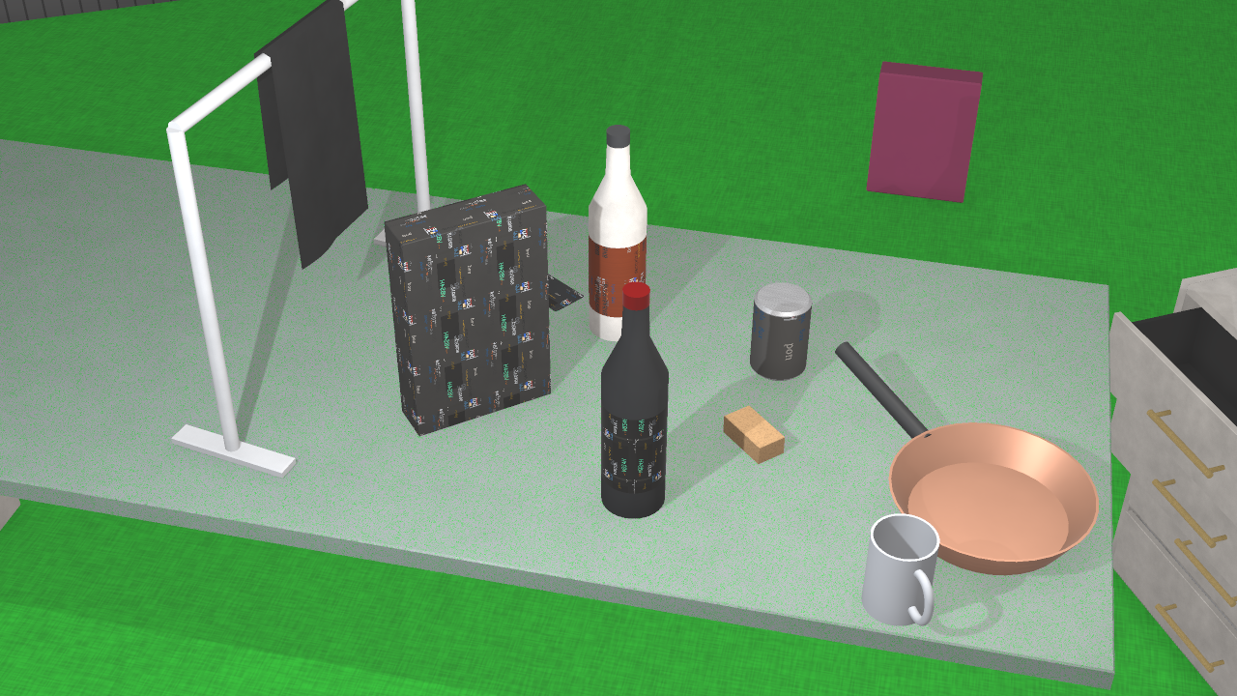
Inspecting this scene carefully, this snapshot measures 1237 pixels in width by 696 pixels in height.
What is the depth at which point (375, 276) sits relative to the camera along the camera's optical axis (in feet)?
7.489

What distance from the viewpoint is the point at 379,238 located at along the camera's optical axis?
92.15 inches

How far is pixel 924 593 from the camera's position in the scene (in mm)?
1689

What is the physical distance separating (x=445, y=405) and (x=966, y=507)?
0.643 meters

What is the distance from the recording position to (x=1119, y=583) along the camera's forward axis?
117.41 inches

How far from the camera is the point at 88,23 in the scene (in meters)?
4.822

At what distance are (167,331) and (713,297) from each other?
0.748m

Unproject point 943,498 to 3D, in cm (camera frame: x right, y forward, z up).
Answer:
(38.7, 191.3, -17.9)

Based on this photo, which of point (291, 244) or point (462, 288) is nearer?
point (462, 288)

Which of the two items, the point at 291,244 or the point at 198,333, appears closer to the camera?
the point at 198,333

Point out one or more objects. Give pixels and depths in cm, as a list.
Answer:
- pan (986, 487): 192.9 cm

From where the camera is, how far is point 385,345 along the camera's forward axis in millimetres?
2154

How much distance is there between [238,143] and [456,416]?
2.463 m

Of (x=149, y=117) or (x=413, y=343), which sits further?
(x=149, y=117)

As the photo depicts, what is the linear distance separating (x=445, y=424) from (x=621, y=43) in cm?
291.2

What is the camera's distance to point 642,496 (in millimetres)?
1868

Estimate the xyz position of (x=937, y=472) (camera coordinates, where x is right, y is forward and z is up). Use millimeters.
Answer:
(387, 1950, -150)

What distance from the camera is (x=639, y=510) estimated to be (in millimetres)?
1881
